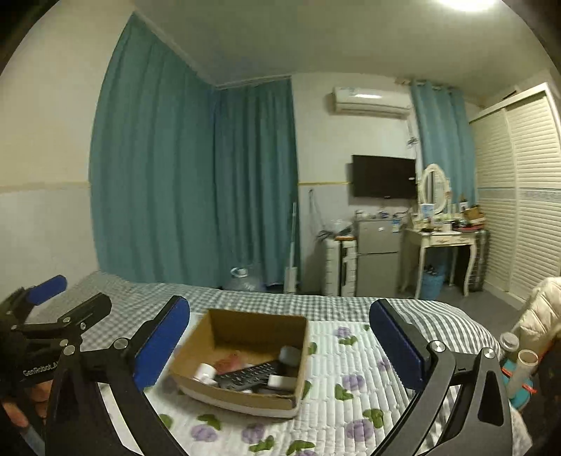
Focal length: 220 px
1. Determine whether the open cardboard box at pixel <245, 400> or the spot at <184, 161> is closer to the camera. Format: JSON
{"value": "open cardboard box at pixel <245, 400>"}
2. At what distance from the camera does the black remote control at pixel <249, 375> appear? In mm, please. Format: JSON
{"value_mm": 339}
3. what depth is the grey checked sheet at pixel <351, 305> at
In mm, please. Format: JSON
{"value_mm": 610}
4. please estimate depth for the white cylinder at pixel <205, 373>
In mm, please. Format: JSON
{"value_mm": 351}
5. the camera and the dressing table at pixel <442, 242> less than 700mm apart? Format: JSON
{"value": false}
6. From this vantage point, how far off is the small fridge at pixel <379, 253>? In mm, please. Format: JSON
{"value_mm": 1810}
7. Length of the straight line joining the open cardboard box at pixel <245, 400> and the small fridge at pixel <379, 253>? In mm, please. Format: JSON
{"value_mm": 1816}
